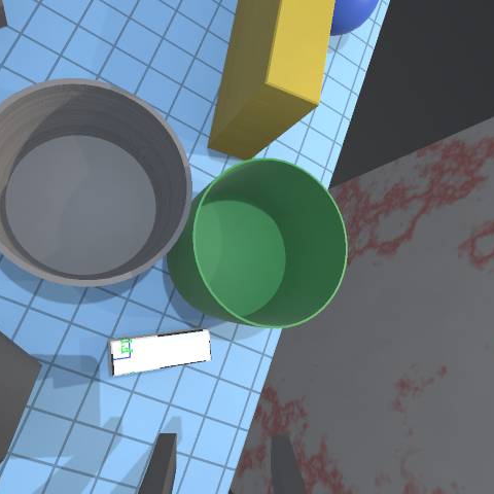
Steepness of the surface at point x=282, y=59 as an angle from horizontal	0 deg
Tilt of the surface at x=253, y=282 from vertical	90 deg
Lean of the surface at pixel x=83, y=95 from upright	5 deg
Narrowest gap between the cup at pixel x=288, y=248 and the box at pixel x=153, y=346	7 mm
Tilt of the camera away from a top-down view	25 deg
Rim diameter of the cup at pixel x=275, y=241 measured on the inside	80 mm
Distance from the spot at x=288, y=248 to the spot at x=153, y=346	104 mm
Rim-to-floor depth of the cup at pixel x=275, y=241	60 mm
